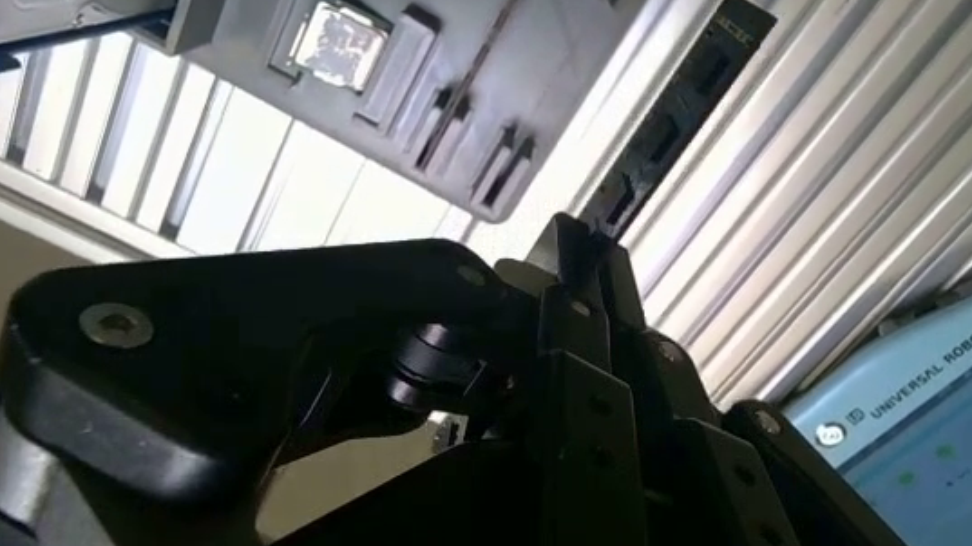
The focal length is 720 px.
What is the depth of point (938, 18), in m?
0.323
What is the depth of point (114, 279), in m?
0.077
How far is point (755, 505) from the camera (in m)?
0.083
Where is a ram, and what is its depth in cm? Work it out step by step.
Location: (683, 116)
Edge pixels: (598, 226), (754, 4)
Apparent size = sqrt((754 - 598)^2 + (226 - 4)^2) = 271 px
Real size: about 5.2 cm
Depth = focal length * real size / apparent size = 720 * 5.2 / 271 = 13.8 cm
